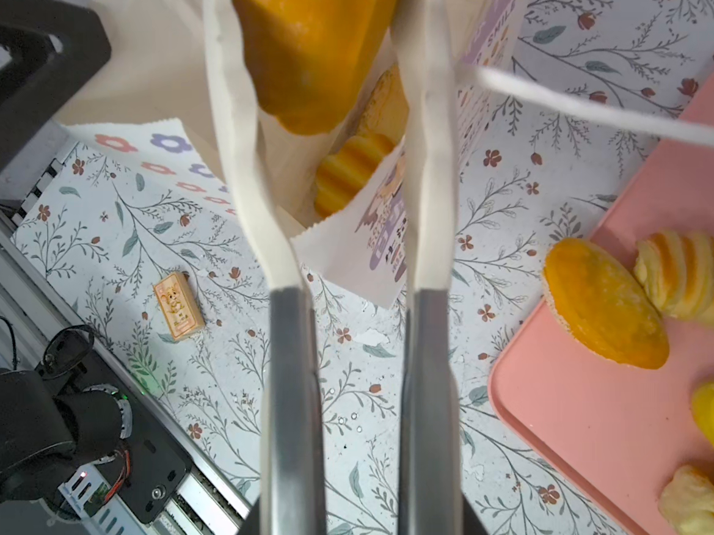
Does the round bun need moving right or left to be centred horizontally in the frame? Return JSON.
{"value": "left"}

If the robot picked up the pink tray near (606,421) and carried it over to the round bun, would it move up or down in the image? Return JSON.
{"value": "up"}

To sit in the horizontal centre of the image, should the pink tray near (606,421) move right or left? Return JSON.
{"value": "left"}

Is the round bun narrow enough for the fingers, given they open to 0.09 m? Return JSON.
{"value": true}

